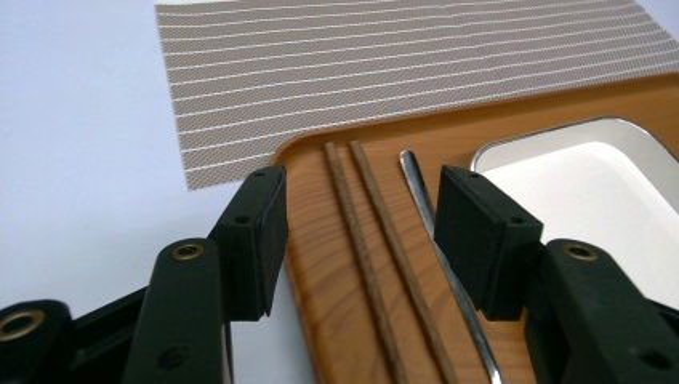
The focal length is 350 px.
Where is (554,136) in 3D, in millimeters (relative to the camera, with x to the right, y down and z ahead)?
(142, -37, 228)

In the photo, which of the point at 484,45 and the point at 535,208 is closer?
the point at 535,208

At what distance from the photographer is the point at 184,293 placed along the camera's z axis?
0.200 feet

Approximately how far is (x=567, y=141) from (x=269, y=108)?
0.200m

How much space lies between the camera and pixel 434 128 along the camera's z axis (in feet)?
0.735

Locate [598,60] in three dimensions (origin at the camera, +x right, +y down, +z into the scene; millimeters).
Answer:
(223, -114, 298)

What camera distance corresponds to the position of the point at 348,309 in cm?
16.2

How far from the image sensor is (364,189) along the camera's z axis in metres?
0.195

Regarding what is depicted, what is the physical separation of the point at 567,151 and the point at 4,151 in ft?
1.079

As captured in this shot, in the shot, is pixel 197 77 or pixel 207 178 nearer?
pixel 207 178

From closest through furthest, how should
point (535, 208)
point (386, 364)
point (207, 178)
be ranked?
point (386, 364), point (207, 178), point (535, 208)

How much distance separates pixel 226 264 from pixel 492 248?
0.200ft

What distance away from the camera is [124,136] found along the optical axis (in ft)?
0.613

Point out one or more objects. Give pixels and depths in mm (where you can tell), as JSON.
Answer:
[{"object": "chopsticks", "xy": [396, 242], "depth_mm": 179}, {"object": "spoon handle", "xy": [433, 232]}]

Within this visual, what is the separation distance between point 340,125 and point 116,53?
0.482 feet

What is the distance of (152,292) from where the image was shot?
0.061 meters

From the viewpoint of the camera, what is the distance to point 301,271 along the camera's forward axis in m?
0.167

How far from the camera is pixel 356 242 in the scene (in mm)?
177
